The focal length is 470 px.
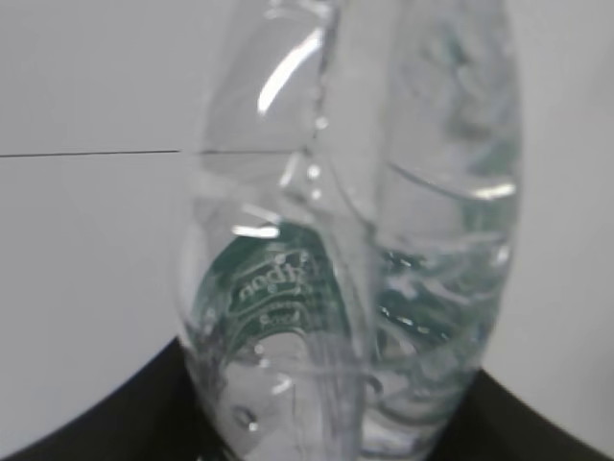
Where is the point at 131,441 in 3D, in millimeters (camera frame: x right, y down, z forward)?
(-25, 33, 68)

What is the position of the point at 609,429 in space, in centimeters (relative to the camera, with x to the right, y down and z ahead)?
(17.6, 12.5, 27.5)

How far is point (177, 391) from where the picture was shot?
8.4cm

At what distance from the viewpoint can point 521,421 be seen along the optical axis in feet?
0.252

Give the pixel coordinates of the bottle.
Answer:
(355, 260)

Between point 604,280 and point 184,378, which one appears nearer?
point 184,378

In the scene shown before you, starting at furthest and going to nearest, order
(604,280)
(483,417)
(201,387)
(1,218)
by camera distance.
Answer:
(1,218) > (604,280) > (201,387) > (483,417)

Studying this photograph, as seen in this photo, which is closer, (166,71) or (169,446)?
(169,446)

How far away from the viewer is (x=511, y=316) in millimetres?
376

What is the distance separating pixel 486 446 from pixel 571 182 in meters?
0.278

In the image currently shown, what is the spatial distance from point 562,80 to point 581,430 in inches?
8.79

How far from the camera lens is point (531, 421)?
0.254 ft

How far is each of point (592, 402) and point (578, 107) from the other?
18.1 cm

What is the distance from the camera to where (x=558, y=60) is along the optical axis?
0.312m

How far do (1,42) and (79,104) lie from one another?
68 mm

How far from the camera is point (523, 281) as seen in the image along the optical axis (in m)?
0.360

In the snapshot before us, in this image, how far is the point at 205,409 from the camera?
10.5 centimetres

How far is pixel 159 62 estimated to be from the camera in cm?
34.8
